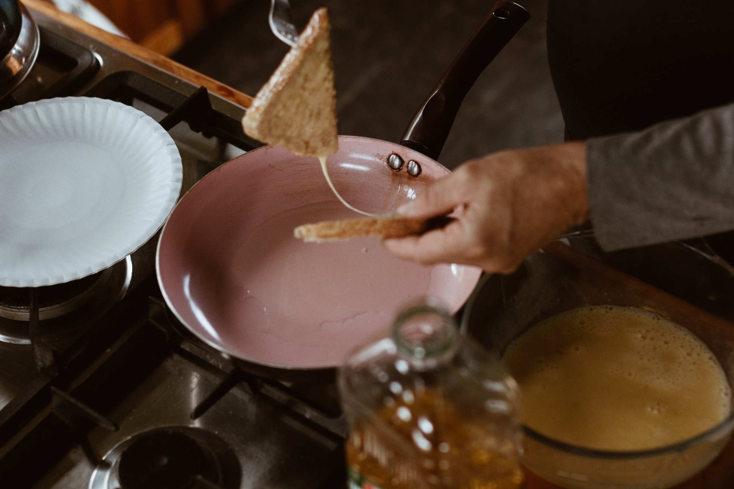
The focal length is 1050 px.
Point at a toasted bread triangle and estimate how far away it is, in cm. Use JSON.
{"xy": [299, 97], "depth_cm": 75.5}
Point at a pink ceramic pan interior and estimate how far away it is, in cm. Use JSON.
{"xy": [287, 273], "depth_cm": 88.3}
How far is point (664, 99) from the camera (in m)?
0.940
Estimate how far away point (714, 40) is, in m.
0.883
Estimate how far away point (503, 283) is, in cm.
77.8
